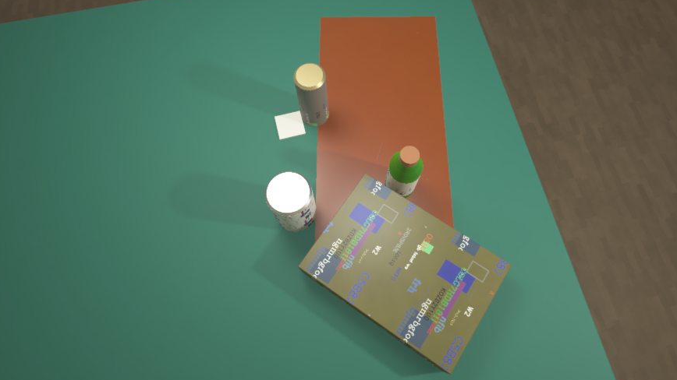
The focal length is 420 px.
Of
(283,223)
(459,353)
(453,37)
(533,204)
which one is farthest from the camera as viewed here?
(453,37)

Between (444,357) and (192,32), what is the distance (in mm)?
794

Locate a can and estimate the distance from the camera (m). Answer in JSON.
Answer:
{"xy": [312, 93], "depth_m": 0.705}

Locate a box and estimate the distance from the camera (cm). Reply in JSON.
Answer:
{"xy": [406, 272], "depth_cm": 66.7}

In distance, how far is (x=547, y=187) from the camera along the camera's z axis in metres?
1.51

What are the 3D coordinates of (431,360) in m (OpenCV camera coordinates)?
(0.138, 0.251, 0.624)

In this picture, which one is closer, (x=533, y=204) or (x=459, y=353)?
(x=459, y=353)

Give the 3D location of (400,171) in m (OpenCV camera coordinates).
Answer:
(0.098, -0.029, 0.668)

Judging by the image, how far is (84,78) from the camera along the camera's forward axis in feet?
2.84

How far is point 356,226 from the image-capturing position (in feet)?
2.27

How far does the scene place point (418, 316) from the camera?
0.64m

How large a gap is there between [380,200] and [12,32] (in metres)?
0.86

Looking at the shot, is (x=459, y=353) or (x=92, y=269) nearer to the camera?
(x=459, y=353)

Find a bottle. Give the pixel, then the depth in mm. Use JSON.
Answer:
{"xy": [404, 171], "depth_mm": 665}

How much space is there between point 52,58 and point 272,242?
616mm

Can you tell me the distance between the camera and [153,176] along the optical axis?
790 mm

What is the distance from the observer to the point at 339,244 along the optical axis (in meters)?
0.68

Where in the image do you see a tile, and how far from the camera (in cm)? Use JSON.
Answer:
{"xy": [289, 125], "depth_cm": 81.6}

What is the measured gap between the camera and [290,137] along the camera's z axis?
0.81 m

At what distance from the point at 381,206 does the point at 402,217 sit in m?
0.04

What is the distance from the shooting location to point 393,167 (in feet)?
2.22
